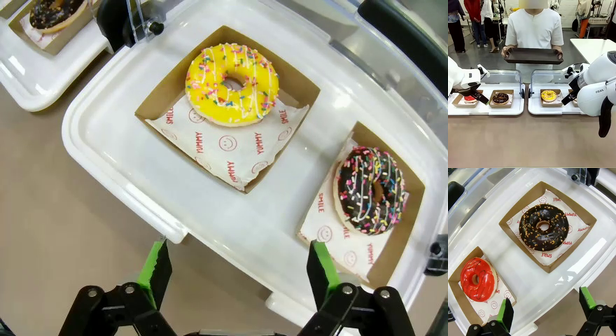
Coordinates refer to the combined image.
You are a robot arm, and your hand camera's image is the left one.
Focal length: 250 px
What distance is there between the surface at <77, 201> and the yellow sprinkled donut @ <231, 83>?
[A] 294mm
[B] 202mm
[B] 202mm
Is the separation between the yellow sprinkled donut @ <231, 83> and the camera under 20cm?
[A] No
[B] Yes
[A] No
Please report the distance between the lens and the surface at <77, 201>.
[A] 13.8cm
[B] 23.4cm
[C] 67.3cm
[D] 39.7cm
[B] 23.4cm
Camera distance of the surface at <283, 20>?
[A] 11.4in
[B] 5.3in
[A] 11.4in
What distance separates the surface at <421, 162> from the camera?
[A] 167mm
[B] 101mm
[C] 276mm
[C] 276mm
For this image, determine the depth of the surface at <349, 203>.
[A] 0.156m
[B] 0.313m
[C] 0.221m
[C] 0.221m
